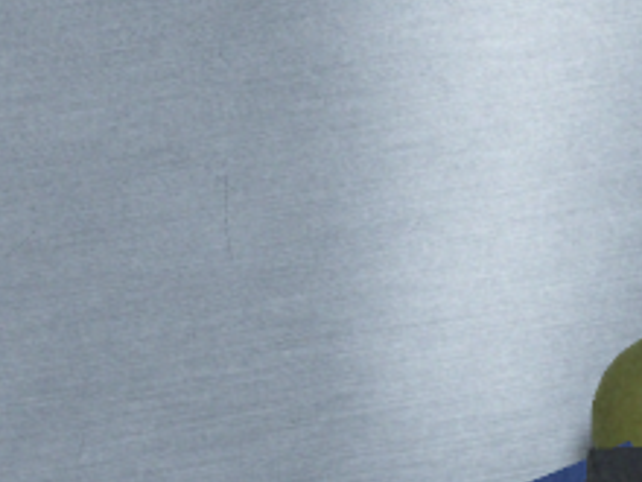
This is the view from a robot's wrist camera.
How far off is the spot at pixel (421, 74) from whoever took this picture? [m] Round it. I'd estimate 0.30 m.
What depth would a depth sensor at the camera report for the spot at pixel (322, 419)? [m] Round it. The spot at pixel (322, 419) sits about 0.26 m away.
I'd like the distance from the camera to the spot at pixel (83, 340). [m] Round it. Depth: 0.27 m.
